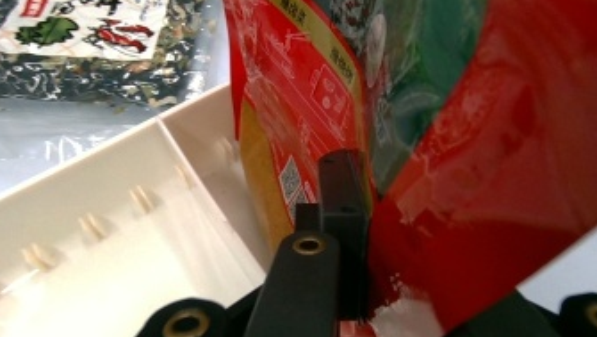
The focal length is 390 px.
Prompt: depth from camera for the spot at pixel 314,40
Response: Estimated at 9.1 centimetres.

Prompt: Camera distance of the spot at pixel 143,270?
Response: That's 19.3 centimetres.

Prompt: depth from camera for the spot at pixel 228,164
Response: Its depth is about 22.0 centimetres.

